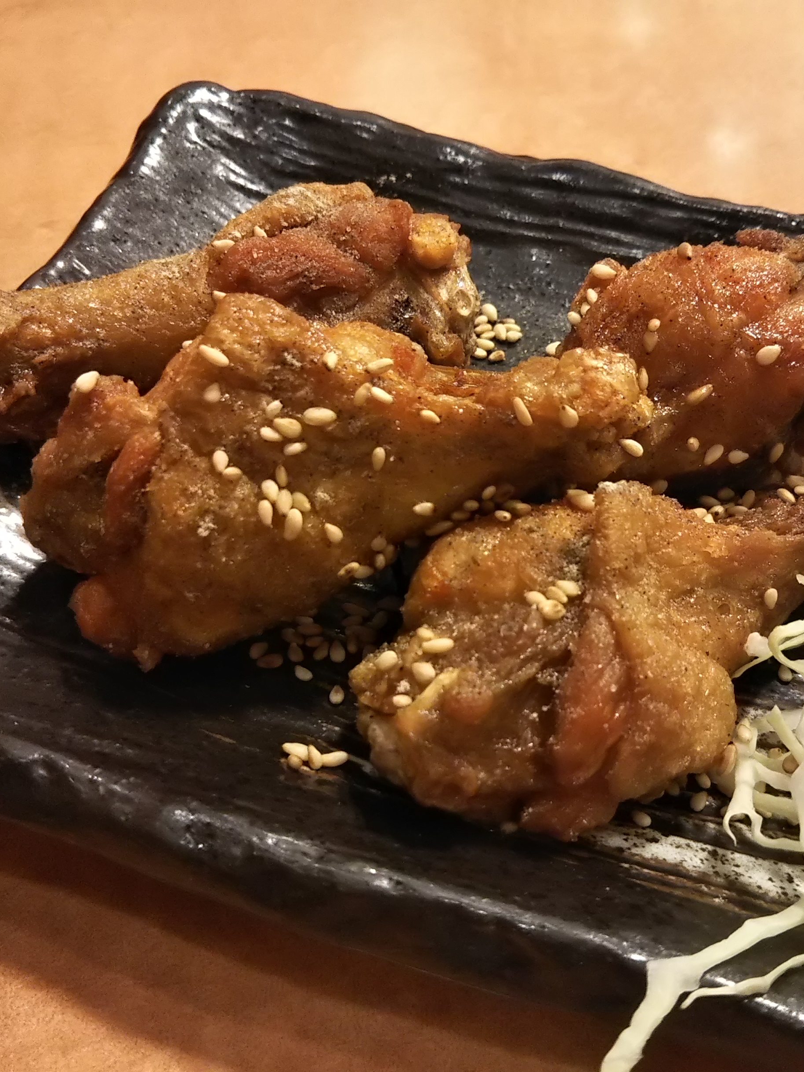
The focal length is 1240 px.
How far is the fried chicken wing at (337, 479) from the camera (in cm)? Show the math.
Endpoints: (73, 605), (625, 353)
True size ≈ 8.8 cm
Size in pixels = √((625 - 73)² + (605 - 353)²) = 607 px
Distance from the camera = focal length × true size / size in pixels = 1240 × 8.8 / 607 = 18.0 cm
